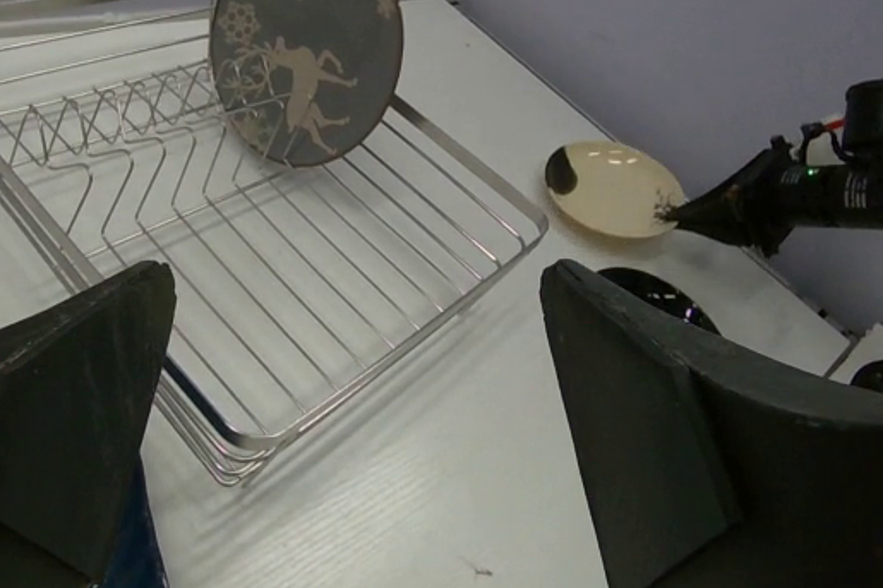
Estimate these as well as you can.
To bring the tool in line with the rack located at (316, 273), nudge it left.
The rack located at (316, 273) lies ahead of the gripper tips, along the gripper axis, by 22 cm.
